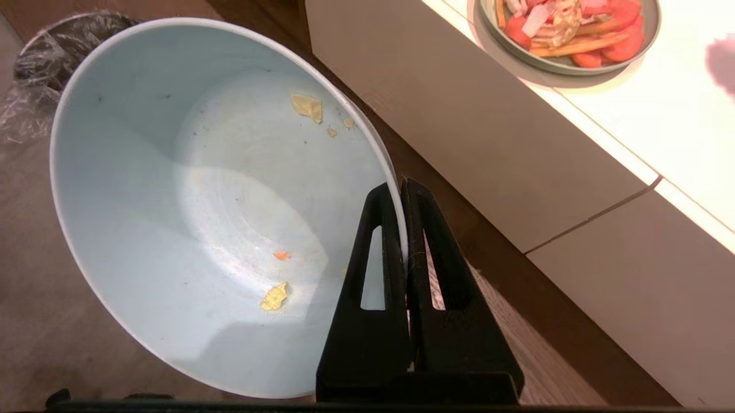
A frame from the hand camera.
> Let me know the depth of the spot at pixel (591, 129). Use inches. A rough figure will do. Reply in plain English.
The spot at pixel (591, 129) appears at a camera distance of 15 inches.
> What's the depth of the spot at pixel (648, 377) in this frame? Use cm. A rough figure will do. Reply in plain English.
The estimated depth of the spot at pixel (648, 377) from the camera is 68 centimetres.
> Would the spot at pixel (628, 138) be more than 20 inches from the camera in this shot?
no
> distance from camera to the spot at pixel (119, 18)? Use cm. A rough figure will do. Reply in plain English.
The depth of the spot at pixel (119, 18) is 56 centimetres.
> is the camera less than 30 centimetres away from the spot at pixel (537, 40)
no
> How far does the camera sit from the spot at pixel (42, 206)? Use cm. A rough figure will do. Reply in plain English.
The spot at pixel (42, 206) has a depth from the camera of 77 centimetres.
